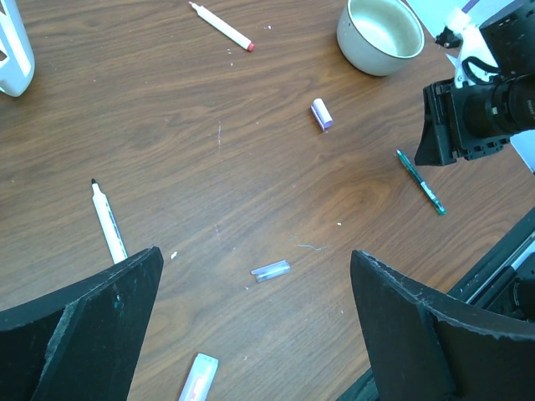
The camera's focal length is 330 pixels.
Q1. Sideways move to line up with the pen at pixel (x=115, y=246), please. I need it in cm. Round it. Spell it out.
A1. Left by fifteen centimetres

Q2. If you want to line up with the pink marker at pixel (x=203, y=12), is it a left or a right move?
A2. Left

Q3. if the hand moves 20 centimetres straight ahead, does it still fall short of the pen at pixel (x=115, y=246)
A3. No

